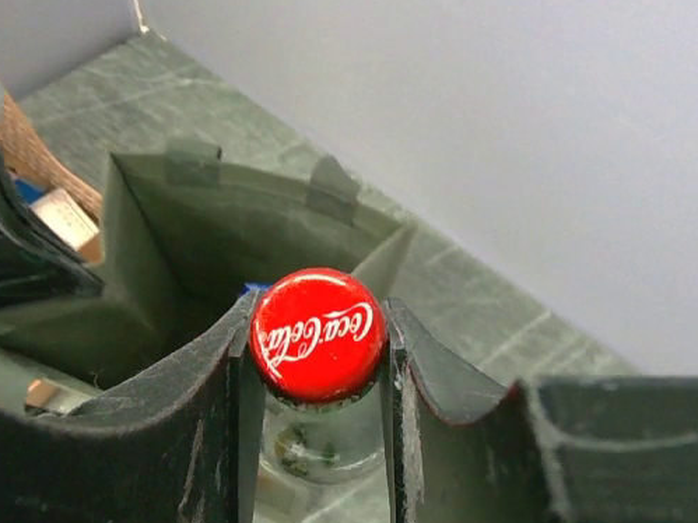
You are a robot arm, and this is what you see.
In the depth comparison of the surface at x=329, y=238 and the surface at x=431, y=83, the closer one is the surface at x=329, y=238.
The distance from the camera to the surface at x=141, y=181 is 441 mm.
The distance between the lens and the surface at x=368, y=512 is 588 mm.
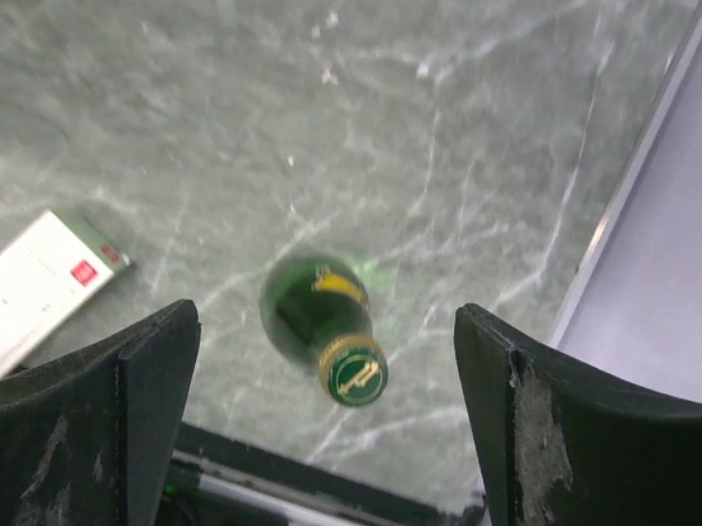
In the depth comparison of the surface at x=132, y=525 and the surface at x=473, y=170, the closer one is the surface at x=132, y=525.
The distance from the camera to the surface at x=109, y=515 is 88 mm.
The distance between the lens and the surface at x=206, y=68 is 346 mm.
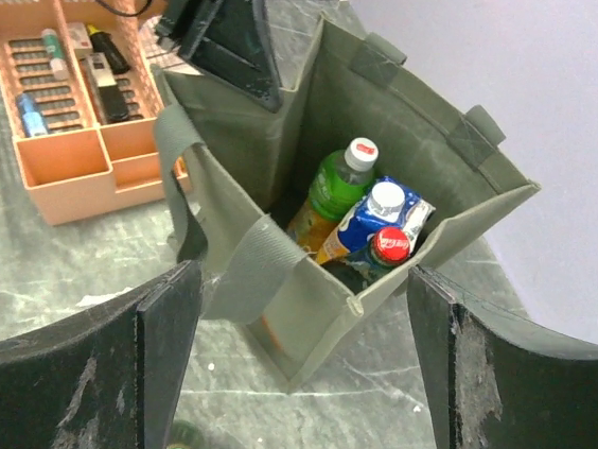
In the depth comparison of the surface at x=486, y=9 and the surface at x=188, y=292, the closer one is the surface at x=188, y=292.
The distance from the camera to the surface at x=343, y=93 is 417 mm.
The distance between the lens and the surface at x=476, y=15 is 611 mm.
